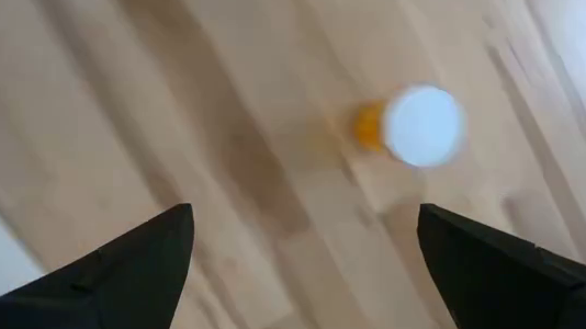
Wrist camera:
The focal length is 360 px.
Quick one: depth of the surface at (168, 100), in cm? Just the number.

23.8

camera to the surface at (383, 224) distance pls
(in cm) Just the number.

27.3

What's the spatial distance between the surface at (207, 112) and the surface at (383, 224), in cm? Just the number.

15.4

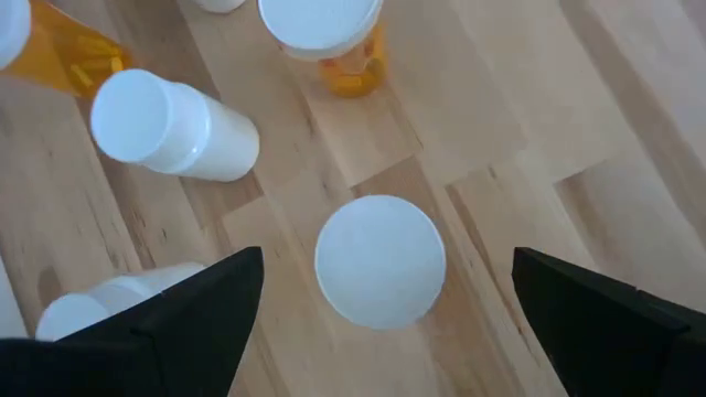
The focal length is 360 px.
Quick one: depth of the surface at (601, 203), in cm? Just the number.

16.8

camera to the surface at (520, 97) distance pls
(in cm) Just the number.

17.7

What's the spatial distance between the surface at (44, 276) and the surface at (621, 296), in cm? Just the number.

29.4

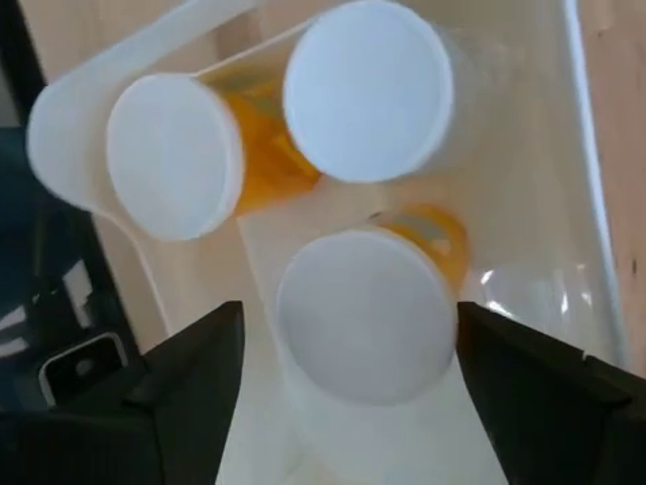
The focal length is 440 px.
Quick one: depth of the surface at (111, 96), in cm? Just the number.

11.9

camera to the surface at (590, 28) distance pls
(in cm) Just the number.

13.1

What's the spatial distance between the surface at (15, 117) and the surface at (131, 150), in cm? Just the number.

18.0

